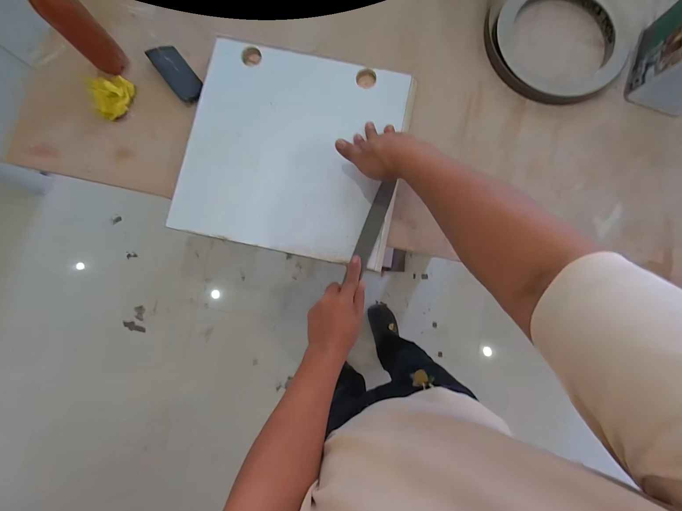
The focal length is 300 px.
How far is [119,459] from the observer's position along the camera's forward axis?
128.2 cm

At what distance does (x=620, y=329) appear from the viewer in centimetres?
16.7

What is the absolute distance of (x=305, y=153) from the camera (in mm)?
515

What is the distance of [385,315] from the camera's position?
1200mm

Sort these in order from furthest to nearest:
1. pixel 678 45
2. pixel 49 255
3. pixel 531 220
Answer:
pixel 49 255
pixel 678 45
pixel 531 220

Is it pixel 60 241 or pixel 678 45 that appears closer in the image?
pixel 678 45

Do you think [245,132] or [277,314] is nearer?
[245,132]

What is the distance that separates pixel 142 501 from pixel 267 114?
163.3 centimetres

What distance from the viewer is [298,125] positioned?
20.50 inches

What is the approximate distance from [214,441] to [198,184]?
51.70 inches

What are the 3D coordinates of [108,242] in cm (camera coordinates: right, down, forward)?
(-99.7, -5.4, 128.9)

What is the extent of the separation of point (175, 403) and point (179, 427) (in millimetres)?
113

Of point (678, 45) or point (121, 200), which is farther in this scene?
point (121, 200)

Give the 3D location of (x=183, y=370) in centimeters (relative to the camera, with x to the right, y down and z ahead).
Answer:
(-67.4, 49.1, 128.5)

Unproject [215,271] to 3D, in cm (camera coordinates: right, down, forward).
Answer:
(-52.9, 6.5, 126.6)

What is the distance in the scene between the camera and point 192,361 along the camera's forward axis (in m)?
1.27

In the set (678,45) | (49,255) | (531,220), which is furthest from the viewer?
(49,255)

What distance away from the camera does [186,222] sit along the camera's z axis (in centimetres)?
48.4

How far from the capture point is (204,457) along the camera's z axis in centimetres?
133.6

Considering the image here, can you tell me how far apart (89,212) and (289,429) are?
4.553 ft

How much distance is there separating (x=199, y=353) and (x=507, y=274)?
1.31 metres

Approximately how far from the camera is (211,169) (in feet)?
1.63

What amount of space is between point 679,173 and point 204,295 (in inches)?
54.97
